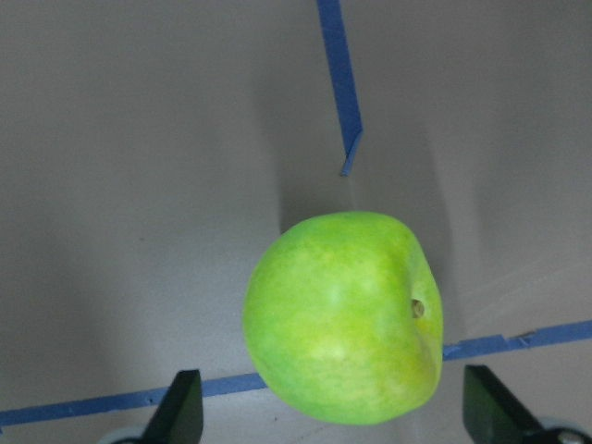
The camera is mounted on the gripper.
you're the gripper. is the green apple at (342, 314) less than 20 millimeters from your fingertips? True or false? false
